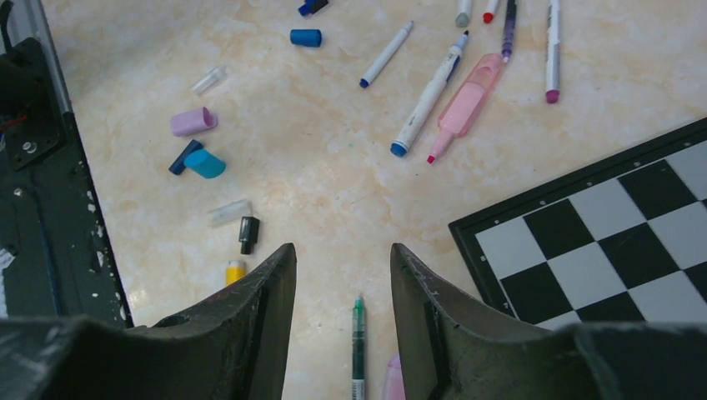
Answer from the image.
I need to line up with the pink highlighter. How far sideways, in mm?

Right by 99 millimetres

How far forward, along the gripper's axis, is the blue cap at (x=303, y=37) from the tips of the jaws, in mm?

290 millimetres

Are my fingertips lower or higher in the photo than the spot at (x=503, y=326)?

Higher

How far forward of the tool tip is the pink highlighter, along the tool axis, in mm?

181 millimetres

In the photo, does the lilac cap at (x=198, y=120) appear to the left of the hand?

Yep

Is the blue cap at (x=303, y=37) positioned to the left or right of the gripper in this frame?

Left

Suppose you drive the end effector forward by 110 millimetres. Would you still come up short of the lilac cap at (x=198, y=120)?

Yep

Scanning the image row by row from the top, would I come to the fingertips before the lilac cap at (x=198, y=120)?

Nope

